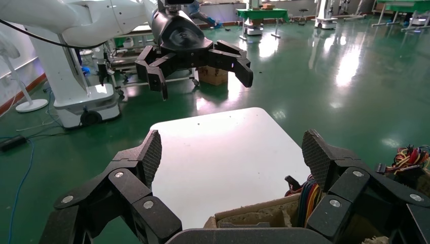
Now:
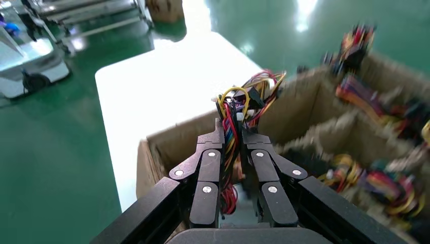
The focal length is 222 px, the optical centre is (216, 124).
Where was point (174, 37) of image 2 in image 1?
[217, 98]
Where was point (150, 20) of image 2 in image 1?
[197, 80]
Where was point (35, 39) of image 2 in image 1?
[102, 84]
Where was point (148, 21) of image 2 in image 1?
[195, 81]
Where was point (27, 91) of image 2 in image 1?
[81, 124]
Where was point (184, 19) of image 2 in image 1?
[227, 83]
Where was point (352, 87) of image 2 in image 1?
hidden
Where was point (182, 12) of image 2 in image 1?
[226, 78]
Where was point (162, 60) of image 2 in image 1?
[211, 125]
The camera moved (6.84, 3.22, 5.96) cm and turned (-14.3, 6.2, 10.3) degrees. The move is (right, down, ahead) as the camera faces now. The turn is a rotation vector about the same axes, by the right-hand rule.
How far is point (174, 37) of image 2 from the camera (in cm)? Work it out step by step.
In image 1: (217, 98)
Lens distortion: small
With the camera's turn undone = (217, 98) rotated by (14.3, -6.2, -10.3) degrees = (182, 41)
Disparity in x = 182 − 174 = 8 px, too small to triangulate
Estimated depth ≈ 231.8 cm
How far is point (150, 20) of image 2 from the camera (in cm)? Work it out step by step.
In image 1: (197, 80)
Lens distortion: small
With the camera's turn undone = (197, 80) rotated by (14.3, -6.2, -10.3) degrees = (156, 24)
Disparity in x = 156 − 150 = 6 px, too small to triangulate
Estimated depth ≈ 266.3 cm
